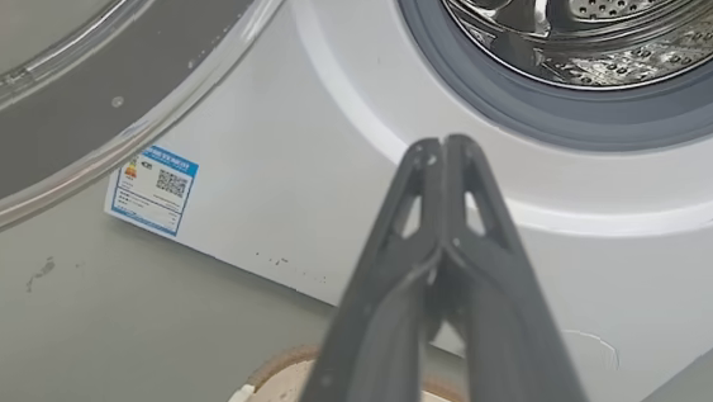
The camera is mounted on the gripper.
Query: Camera distance of the point at 404,28? I need it in m. Digits only.
Result: 0.477
Query: 0.2 meters: is the point at 376,17 farther than that from the camera?
Result: yes
Query: Can you tell how far the point at 675,74 is from the camera? I need it in m. Digits only.
Result: 0.481
Query: depth of the point at 647,368 relative to the point at 304,4, how much more
I need it in m. Digits only.
Result: 0.169
